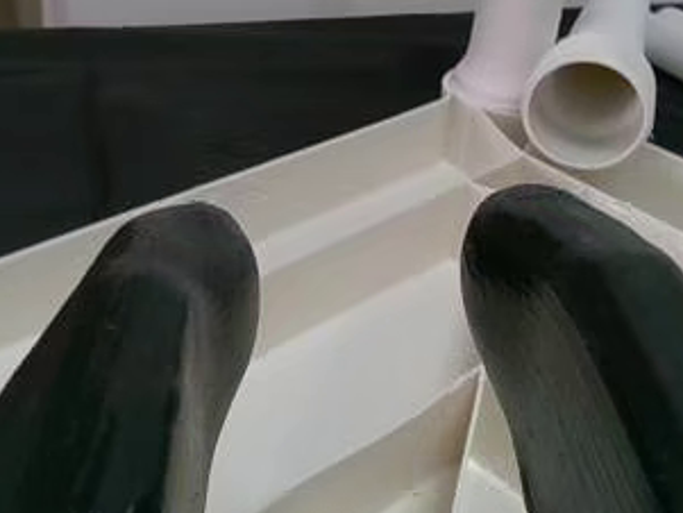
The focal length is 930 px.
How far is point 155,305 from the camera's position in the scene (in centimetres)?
7.3

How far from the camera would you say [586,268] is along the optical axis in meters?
0.078

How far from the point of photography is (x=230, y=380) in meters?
0.093

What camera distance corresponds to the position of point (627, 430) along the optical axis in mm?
66

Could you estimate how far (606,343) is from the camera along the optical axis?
0.071 meters

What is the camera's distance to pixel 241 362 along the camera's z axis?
101 mm

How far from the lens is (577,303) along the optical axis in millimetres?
76

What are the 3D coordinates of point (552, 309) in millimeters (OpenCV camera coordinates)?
(18, 4, 79)

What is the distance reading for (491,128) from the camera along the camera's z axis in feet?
1.204

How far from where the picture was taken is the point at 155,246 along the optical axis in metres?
0.084
